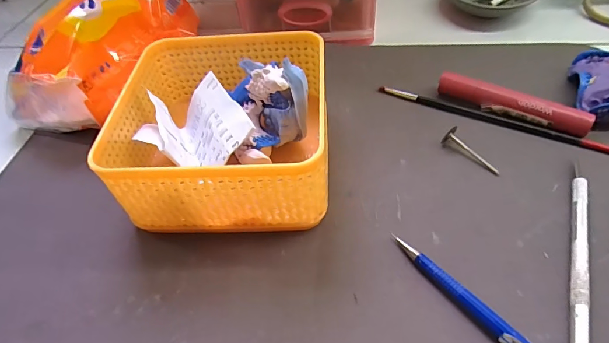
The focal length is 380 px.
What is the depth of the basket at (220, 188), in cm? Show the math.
Edges: (87, 152), (328, 152)
True span ≈ 16.5 cm
Span in the image = 328 - 87 = 241 px
Depth = focal length × true span / span in the image = 380 × 16.5 / 241 = 26.0 cm
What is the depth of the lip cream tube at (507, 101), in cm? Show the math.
Edges: (439, 80), (592, 127)
True span ≈ 11.9 cm
Span in the image = √((592 - 439)² + (127 - 80)²) = 160 px
Depth = focal length × true span / span in the image = 380 × 11.9 / 160 = 28.3 cm
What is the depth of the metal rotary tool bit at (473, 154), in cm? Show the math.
Edges: (441, 140), (499, 173)
True span ≈ 4.7 cm
Span in the image = √((499 - 441)² + (173 - 140)²) = 67 px
Depth = focal length × true span / span in the image = 380 × 4.7 / 67 = 26.7 cm
